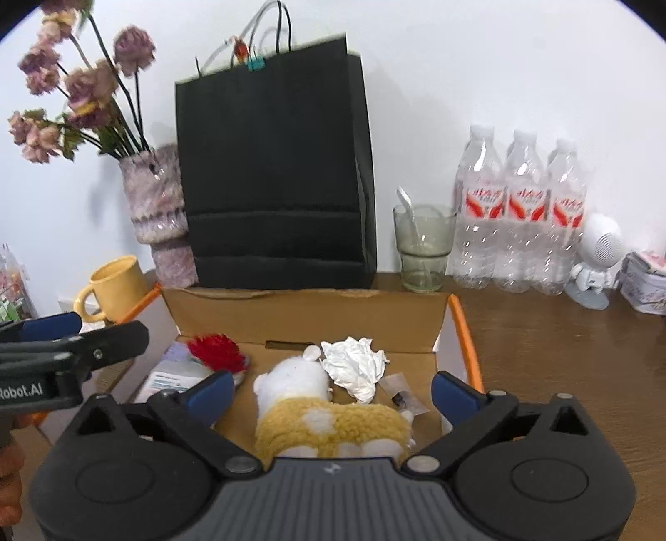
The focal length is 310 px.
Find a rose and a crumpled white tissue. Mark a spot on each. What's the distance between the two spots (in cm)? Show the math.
Rose: pixel (217, 352), depth: about 25.8 cm
Crumpled white tissue: pixel (354, 366), depth: about 23.5 cm
Gap across the image: about 12.0 cm
Depth gap = 25.8 - 23.5 = 2.3 cm
Straight-line distance = sqrt(gap across the image^2 + depth gap^2) = sqrt(12.0^2 + 2.3^2) = 12.2 cm
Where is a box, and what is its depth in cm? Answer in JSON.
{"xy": [308, 308], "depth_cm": 30.5}
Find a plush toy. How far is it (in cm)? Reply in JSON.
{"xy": [325, 412], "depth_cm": 18.8}
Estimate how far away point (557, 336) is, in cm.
30.3
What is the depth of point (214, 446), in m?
0.061
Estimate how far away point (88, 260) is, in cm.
69.5
